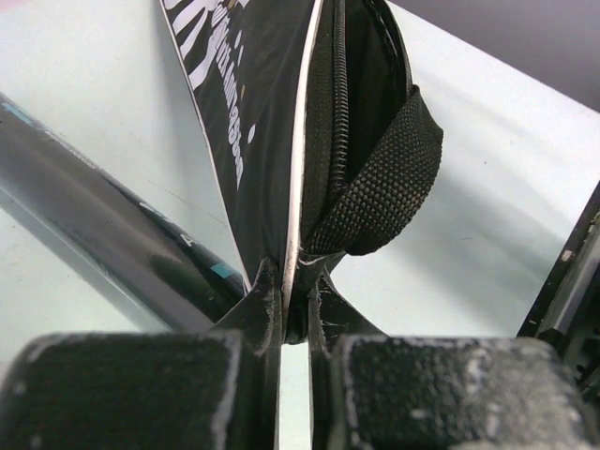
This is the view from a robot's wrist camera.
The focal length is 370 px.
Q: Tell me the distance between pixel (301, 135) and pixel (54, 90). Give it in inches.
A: about 16.3 inches
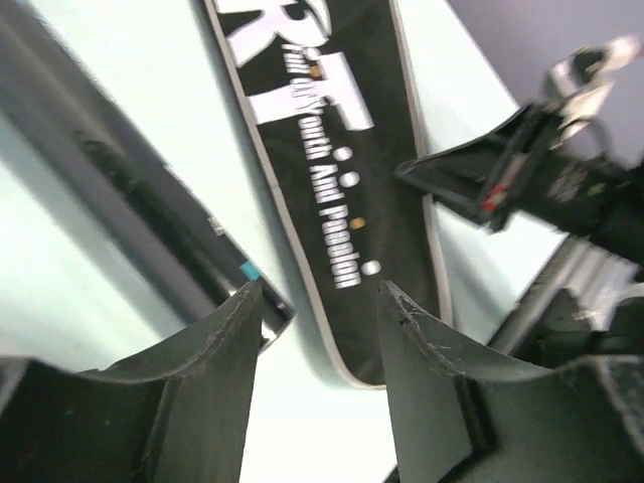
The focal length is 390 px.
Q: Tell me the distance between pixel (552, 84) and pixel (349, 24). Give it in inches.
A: about 8.0 inches
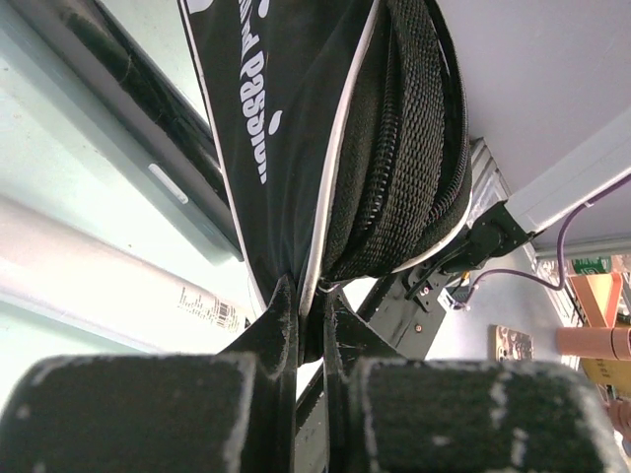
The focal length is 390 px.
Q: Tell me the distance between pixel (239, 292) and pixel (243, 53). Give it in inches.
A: about 10.2 inches
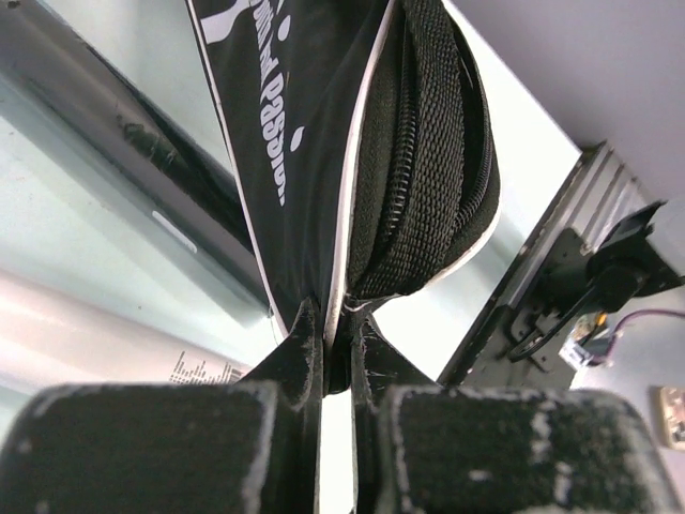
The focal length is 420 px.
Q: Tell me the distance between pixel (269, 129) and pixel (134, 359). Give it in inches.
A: about 6.8 inches
